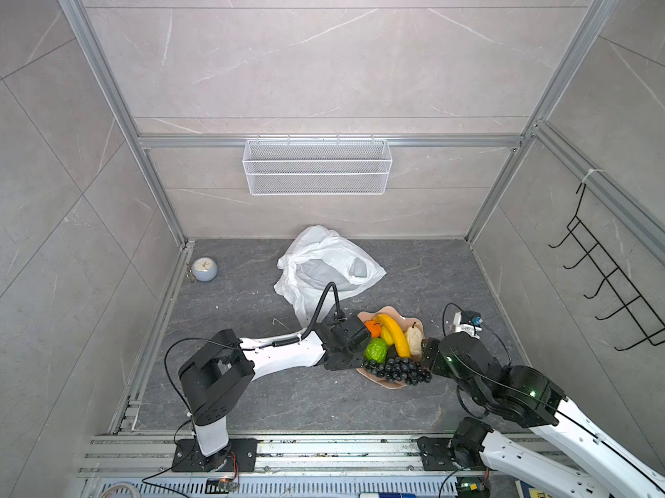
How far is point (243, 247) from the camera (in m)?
1.21
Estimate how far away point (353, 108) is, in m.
0.87
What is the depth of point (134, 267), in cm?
95.3
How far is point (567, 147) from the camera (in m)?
0.78
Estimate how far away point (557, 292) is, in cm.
85.7
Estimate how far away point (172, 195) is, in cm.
110.7
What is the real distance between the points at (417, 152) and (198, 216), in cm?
82.9
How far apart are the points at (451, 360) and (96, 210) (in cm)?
89.1
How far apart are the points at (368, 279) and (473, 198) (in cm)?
51.5
